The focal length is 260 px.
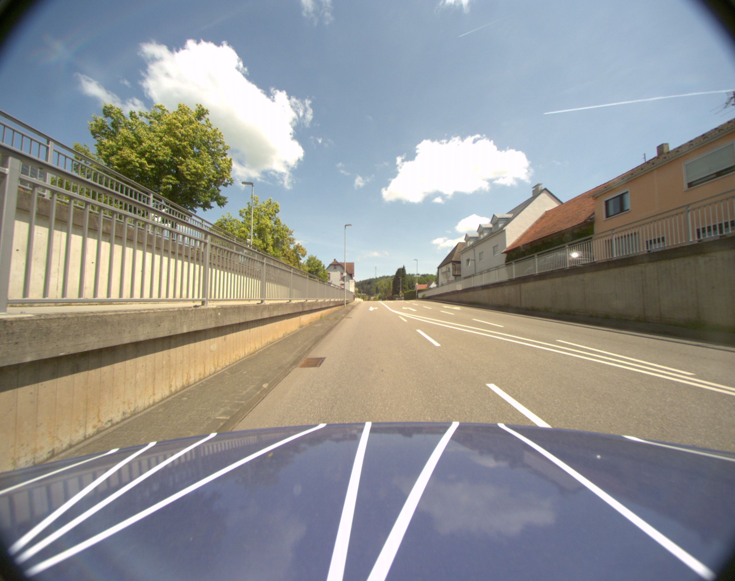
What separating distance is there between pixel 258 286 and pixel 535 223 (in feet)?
112

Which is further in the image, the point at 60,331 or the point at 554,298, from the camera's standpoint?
the point at 554,298

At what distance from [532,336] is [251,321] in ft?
28.9

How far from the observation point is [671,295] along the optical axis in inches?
332

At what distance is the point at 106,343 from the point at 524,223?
119ft

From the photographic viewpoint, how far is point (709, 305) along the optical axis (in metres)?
7.48

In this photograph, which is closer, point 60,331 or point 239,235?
point 60,331

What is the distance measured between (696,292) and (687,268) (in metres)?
0.75

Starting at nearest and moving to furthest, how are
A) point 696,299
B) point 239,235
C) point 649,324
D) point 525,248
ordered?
point 696,299 → point 649,324 → point 239,235 → point 525,248

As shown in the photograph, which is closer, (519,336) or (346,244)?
(519,336)

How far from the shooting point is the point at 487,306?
21497 millimetres

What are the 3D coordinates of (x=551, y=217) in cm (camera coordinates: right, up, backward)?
(1971, 811, -2778)

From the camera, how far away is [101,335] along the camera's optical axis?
2.54 metres

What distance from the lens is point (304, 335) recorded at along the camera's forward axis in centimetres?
927

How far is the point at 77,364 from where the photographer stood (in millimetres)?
2317

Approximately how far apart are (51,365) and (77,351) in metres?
0.20

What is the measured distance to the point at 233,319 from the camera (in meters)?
5.02

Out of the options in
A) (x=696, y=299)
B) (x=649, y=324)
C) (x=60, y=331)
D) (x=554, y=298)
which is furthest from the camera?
(x=554, y=298)

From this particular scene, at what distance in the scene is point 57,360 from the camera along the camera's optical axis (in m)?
2.18

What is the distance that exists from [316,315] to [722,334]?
45.4 feet

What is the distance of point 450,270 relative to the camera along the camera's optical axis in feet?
162

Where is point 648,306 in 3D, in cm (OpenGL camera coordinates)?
(990, -45, -912)

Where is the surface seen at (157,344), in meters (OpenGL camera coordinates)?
(-2.62, -0.63, -3.19)
